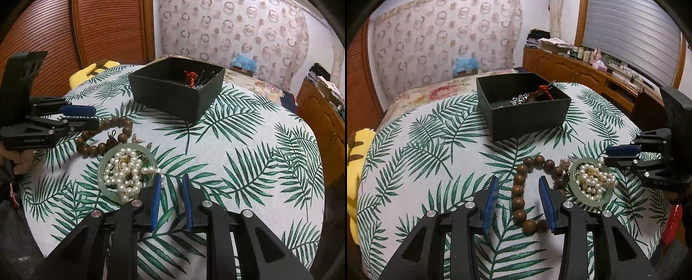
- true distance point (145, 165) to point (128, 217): 8 cm
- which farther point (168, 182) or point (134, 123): Point (134, 123)
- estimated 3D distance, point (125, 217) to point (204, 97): 16 cm
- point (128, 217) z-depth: 6 cm
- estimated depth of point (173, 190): 13 cm
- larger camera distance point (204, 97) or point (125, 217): Point (204, 97)
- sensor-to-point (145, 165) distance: 14 cm
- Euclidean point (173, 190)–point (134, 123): 12 cm
